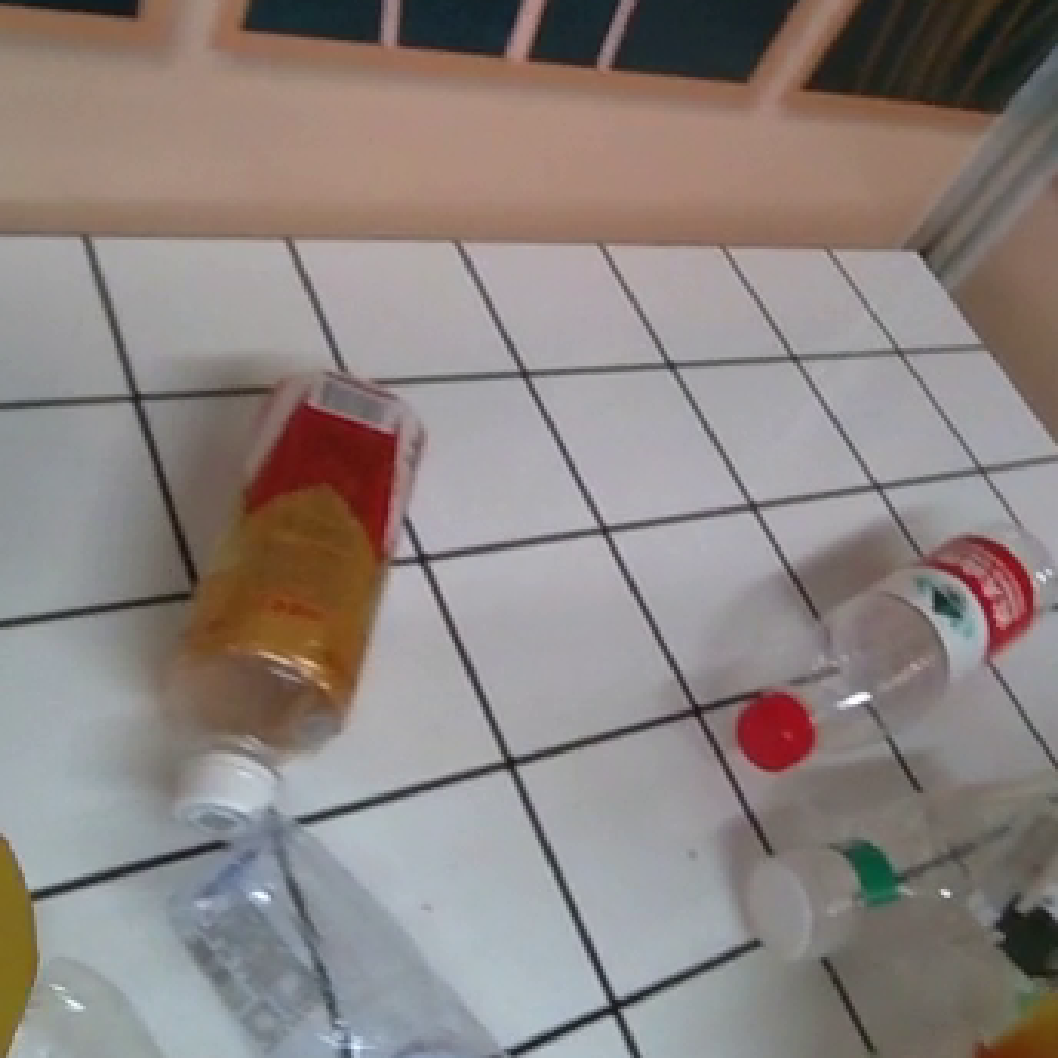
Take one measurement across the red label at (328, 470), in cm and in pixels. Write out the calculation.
True size: about 5.0 cm
Edge pixels: (265, 453), (392, 489)
Apparent size = sqrt((392 - 265)^2 + (489 - 453)^2) = 132 px
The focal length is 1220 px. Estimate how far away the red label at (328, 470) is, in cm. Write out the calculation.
Distance = focal length * true size / apparent size = 1220 * 5.0 / 132 = 46.2 cm
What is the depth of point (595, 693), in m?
0.533
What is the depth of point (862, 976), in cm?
50.1
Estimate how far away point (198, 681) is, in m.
0.408
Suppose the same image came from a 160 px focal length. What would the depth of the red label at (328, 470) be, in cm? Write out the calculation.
Distance = focal length * true size / apparent size = 160 * 5.0 / 132 = 6.1 cm
